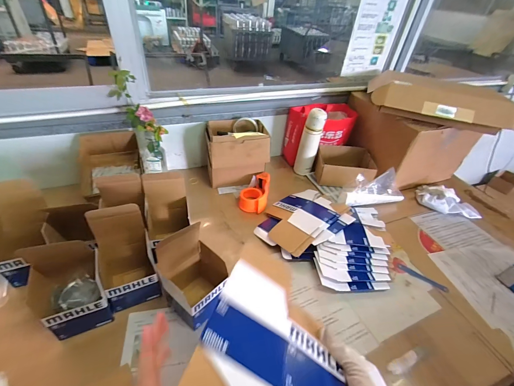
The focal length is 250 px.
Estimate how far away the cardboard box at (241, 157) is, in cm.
89.7
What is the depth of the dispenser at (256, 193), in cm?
85.0
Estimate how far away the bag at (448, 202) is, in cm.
92.5
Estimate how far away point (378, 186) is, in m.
0.803
